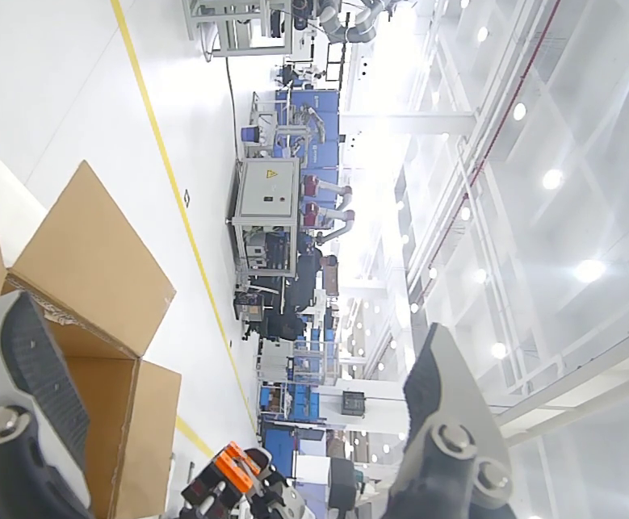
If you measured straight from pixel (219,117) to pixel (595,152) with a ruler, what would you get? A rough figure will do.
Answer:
About 4.29 metres.
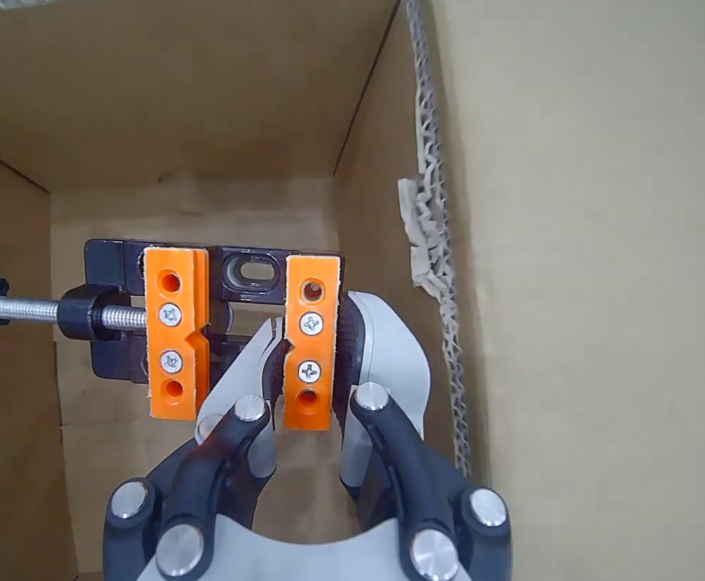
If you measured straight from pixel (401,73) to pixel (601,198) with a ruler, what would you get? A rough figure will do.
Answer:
About 0.08 metres.
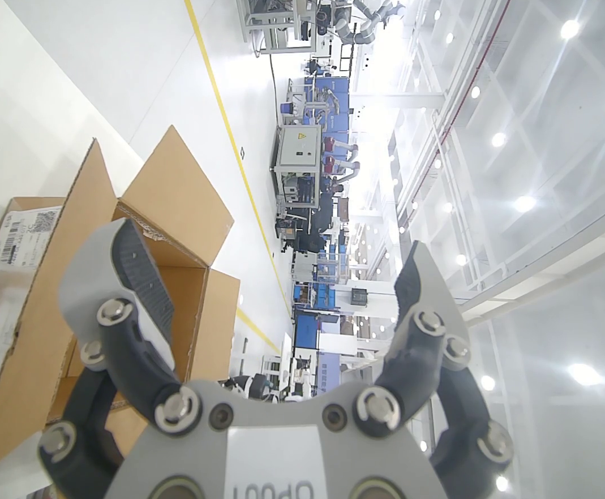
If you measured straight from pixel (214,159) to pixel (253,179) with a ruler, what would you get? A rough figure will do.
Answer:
About 1.31 metres.
